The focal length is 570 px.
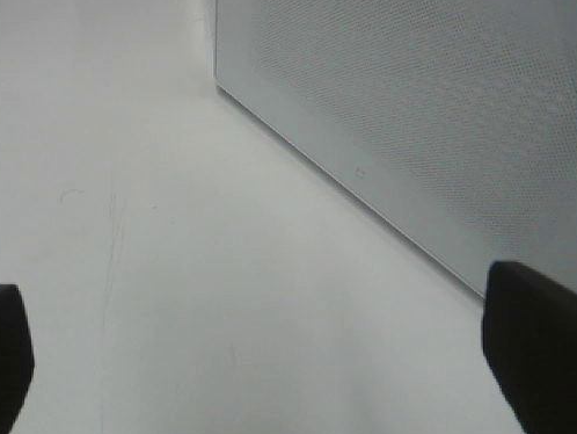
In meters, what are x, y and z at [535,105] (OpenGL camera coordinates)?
(0.131, 0.060, -0.309)

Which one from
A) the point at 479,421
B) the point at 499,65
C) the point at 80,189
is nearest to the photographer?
the point at 499,65

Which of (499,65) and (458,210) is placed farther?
(458,210)

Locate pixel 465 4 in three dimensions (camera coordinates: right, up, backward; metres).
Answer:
(0.094, 0.114, -0.306)

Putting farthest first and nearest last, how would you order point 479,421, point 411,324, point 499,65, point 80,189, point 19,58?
point 19,58, point 80,189, point 411,324, point 479,421, point 499,65

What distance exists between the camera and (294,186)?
47.3cm

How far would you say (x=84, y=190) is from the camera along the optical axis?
0.45 m

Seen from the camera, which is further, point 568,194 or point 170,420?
point 170,420

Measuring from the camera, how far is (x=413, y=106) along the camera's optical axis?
0.37m

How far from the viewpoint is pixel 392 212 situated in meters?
0.44

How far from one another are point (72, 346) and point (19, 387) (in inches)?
10.78

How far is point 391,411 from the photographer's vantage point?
37.1cm

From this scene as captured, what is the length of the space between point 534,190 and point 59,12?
0.50 m

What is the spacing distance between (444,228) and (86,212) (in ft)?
0.87

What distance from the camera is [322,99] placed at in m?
0.43

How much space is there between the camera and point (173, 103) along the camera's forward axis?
51.6 cm

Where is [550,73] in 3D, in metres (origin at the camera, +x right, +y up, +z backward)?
(0.132, 0.073, -0.293)

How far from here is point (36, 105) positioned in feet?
1.63

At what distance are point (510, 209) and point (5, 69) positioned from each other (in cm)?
45.3

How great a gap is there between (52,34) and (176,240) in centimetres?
28.6

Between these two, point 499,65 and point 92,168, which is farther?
point 92,168

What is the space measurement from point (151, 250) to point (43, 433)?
13.6 cm

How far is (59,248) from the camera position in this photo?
0.41m
